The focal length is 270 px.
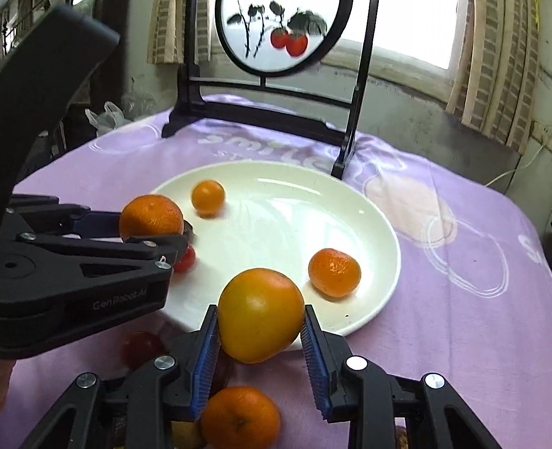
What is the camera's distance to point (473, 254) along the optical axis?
28.3 centimetres

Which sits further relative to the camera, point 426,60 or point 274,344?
point 426,60

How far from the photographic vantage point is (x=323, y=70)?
0.925 meters

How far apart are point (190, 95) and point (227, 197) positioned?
1.086 ft

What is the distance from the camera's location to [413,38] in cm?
74.2

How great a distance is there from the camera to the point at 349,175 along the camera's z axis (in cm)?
41.1

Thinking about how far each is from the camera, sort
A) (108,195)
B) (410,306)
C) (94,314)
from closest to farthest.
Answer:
(94,314), (410,306), (108,195)

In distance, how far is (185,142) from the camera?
44.0cm

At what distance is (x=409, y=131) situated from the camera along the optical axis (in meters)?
0.914

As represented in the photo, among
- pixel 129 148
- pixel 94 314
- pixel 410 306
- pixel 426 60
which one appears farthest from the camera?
pixel 426 60

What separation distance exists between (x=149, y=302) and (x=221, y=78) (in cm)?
124.0

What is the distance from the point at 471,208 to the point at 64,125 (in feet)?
7.047

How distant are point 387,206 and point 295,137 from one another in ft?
0.771

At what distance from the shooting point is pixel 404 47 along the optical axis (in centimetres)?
77.7

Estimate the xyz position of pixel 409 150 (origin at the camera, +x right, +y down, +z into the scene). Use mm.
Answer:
(537, -305, 955)

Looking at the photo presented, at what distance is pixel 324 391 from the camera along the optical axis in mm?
65

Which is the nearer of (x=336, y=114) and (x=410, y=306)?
(x=410, y=306)

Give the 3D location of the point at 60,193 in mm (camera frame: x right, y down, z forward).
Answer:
(-311, -52, 294)

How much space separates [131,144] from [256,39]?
0.296m

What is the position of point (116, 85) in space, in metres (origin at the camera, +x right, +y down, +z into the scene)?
(-0.915, -0.842, 1.221)

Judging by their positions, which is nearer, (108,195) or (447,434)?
(447,434)

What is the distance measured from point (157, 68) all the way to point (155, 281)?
4.923 ft

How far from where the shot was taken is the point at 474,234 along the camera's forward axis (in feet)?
1.035
